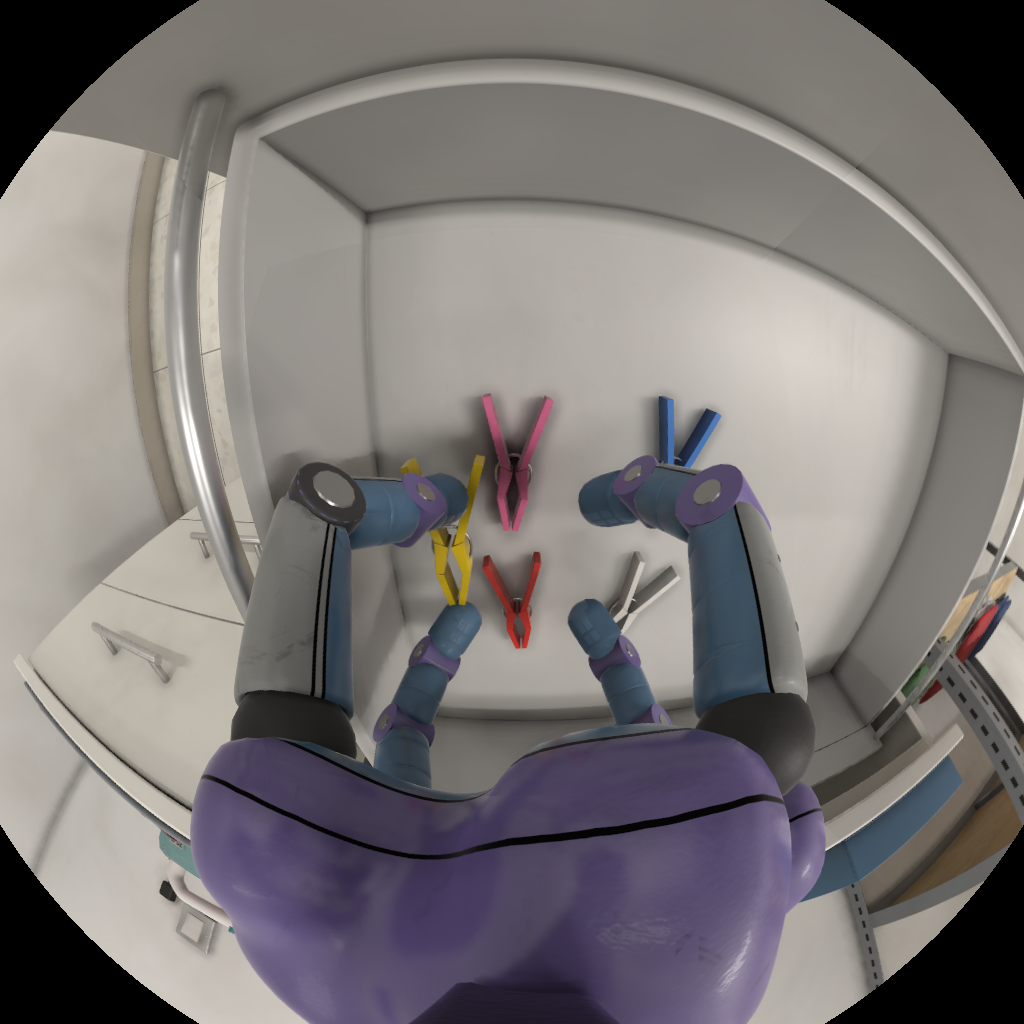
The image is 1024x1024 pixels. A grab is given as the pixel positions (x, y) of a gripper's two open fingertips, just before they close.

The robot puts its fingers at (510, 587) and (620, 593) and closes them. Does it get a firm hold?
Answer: No

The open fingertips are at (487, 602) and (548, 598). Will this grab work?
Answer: Yes

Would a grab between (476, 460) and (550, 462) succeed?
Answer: Yes

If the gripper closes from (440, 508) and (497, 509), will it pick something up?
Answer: No

